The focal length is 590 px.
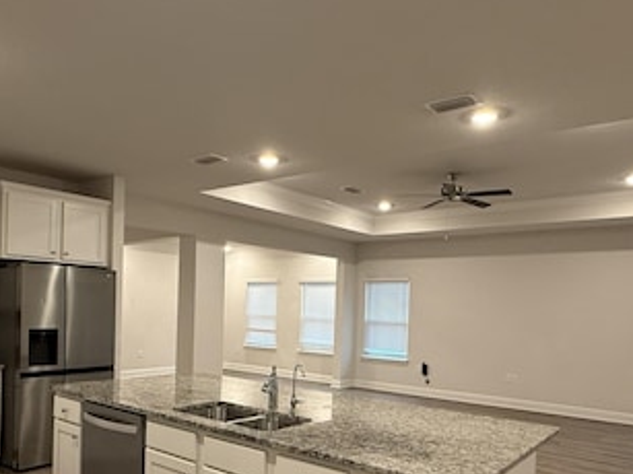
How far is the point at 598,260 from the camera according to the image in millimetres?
7814

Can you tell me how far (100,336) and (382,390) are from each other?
5.57 metres

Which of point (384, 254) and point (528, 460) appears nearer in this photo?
point (528, 460)

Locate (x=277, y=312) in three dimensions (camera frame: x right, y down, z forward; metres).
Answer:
(-0.76, 1.49, 11.06)

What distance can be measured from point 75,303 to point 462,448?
148 inches

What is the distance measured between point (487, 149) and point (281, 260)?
651 cm

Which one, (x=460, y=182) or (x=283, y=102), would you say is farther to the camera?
(x=460, y=182)

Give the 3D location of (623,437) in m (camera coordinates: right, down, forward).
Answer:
(3.44, 2.28, 6.47)

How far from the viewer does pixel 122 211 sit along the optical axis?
555 centimetres

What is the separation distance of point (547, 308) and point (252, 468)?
665cm

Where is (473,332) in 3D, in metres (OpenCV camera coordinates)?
(2.31, 1.47, 8.70)

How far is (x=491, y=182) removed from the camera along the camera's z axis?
6.52 meters

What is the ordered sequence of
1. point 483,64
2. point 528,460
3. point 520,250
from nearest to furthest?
point 528,460, point 483,64, point 520,250

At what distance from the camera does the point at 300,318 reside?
35.2ft

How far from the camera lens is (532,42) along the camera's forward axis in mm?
2755

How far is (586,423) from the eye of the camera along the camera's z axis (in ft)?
23.9

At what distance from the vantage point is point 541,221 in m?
7.44

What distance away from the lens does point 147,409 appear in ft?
9.62

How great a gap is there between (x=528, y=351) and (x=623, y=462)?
109 inches

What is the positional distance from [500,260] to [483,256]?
265 millimetres

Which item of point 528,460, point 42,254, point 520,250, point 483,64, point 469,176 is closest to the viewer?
point 528,460

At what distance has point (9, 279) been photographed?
4.61 metres
